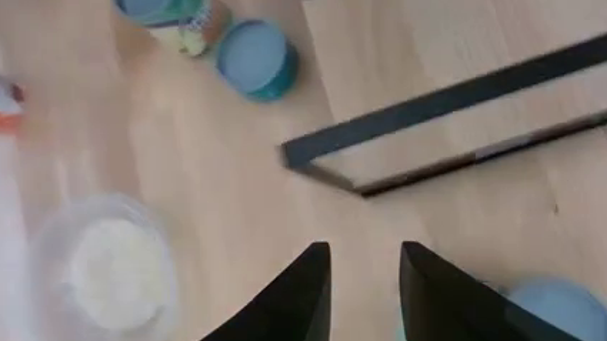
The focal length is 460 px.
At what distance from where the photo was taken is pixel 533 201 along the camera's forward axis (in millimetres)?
330

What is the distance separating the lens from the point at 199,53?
42.7 cm

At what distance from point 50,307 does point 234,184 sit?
0.639 ft

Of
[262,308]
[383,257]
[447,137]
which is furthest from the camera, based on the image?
[383,257]

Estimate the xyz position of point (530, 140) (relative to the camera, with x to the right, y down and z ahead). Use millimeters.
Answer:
(163, -22, 325)

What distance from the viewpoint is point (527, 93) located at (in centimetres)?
29.9

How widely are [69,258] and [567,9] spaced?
451 mm

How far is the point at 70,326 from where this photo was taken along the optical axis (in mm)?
410

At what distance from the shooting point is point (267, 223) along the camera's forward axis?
392 millimetres

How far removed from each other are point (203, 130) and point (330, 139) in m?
0.25

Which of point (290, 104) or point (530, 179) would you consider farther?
point (290, 104)

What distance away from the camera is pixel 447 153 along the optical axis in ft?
1.01

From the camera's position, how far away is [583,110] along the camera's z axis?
287 millimetres

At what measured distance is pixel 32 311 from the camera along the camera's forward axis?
40.4 cm

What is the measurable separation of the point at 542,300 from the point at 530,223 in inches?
2.86

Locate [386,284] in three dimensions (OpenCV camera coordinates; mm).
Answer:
(64, 88, 353)

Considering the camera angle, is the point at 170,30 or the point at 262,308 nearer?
the point at 262,308

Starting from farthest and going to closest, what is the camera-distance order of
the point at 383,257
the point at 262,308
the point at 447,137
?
the point at 383,257 > the point at 447,137 > the point at 262,308

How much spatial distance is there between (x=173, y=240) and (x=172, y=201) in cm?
3.5

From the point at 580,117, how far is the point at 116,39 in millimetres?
422

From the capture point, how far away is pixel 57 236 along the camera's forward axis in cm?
41.5

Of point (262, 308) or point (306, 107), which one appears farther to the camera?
point (306, 107)

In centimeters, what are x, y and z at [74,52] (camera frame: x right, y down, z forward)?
(-23.7, -12.3, 48.9)
